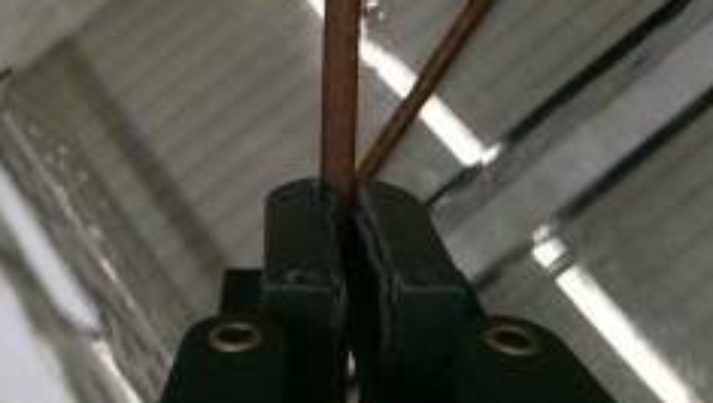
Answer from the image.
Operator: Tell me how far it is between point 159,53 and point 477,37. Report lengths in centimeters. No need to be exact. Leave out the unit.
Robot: 11
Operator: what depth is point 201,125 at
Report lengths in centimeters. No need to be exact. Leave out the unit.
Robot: 23
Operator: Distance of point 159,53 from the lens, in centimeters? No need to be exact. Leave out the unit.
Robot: 24
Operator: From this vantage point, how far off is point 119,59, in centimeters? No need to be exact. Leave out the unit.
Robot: 24
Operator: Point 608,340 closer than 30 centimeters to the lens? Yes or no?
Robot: yes
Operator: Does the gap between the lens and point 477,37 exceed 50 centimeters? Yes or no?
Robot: no
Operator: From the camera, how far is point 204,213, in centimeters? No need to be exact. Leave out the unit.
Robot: 22
